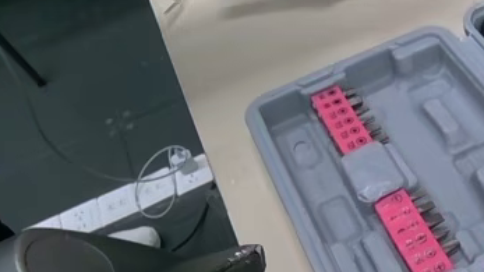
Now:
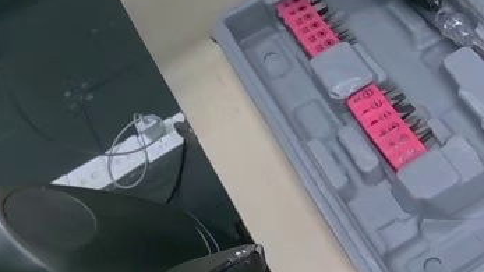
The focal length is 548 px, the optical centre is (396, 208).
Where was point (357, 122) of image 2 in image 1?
[384, 227]
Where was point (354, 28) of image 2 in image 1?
[388, 126]
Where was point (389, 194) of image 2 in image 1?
out of view
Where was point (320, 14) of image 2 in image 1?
[354, 109]
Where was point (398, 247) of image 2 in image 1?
out of view
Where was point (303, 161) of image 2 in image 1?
[325, 265]
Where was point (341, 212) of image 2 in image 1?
out of view
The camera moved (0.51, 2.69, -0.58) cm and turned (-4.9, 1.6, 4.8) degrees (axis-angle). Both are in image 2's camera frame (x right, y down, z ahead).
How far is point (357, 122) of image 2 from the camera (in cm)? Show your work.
Same point in image 1: (384, 227)
Lens distortion: small
Corrected for the turn = (384, 227) rotated by (4.9, -1.6, -4.8) degrees = (368, 182)
Parallax in y = 182 - 122 = 60 px
Pixels from centre = 182 - 208 = -26 px
Depth = (focal length × move down - pixels from centre × move ahead) / parallax = (548 × 2.69 - (-26) × (-0.58)) / 60 = (1474.12 - 15.08) / 60 = 1459.04 / 60 = 24.3 cm
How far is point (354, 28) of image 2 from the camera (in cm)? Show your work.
Same point in image 1: (388, 126)
Lens distortion: small
Corrected for the turn = (388, 126) rotated by (4.9, -1.6, -4.8) degrees = (363, 79)
Parallax in y = 79 - 28 = 51 px
Pixels from centre = 79 - 208 = -129 px
Depth = (focal length × move down - pixels from centre × move ahead) / parallax = (548 × 2.69 - (-129) × (-0.58)) / 51 = (1474.12 - 74.82) / 51 = 1399.3 / 51 = 27.4 cm
